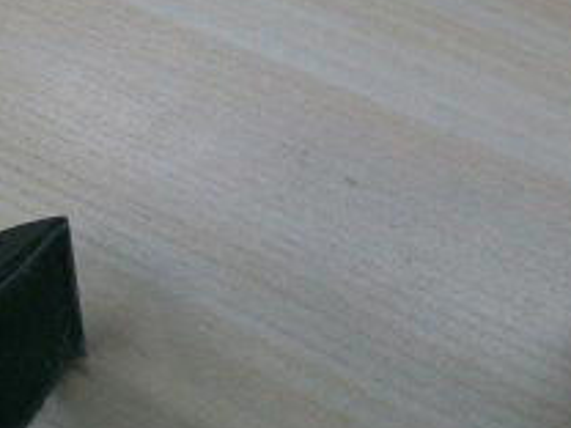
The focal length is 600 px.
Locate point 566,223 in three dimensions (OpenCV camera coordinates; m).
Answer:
(0.050, 0.002, 0.104)

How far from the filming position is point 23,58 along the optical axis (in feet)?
0.41

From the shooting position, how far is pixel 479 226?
0.10m

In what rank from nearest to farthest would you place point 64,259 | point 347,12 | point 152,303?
1. point 64,259
2. point 152,303
3. point 347,12

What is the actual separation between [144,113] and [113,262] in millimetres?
31

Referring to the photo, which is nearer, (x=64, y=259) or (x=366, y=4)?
(x=64, y=259)

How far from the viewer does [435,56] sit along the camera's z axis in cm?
12.1

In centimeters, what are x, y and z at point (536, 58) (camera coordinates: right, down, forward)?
(5.2, -3.2, 11.9)

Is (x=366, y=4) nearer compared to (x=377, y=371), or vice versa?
(x=377, y=371)

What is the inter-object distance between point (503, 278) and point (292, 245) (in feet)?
0.12

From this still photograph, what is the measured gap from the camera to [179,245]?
0.11 m

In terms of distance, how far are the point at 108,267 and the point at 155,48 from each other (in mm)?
49

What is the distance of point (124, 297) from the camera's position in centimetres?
10.2

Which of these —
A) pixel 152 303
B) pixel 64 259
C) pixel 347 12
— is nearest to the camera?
pixel 64 259

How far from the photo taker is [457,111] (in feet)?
0.38

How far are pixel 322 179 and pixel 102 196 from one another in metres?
0.04

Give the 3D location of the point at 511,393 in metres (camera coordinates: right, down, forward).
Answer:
(0.036, 0.028, 0.092)

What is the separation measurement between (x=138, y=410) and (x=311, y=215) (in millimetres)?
43

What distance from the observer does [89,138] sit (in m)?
0.12

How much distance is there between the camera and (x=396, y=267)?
102mm

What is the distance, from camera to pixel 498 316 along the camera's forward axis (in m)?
0.10

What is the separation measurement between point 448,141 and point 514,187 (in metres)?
0.01
